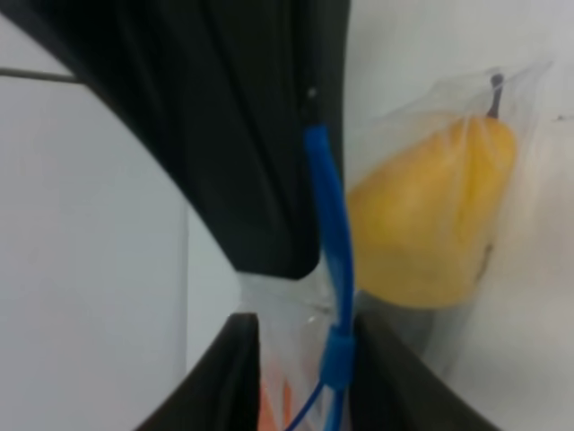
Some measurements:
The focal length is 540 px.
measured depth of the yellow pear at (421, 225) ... 19 centimeters
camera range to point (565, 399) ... 19 centimeters
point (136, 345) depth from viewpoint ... 52 centimeters
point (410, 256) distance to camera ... 19 centimeters
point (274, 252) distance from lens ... 10 centimeters
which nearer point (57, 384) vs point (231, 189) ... point (231, 189)
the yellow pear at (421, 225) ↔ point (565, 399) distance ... 8 centimeters
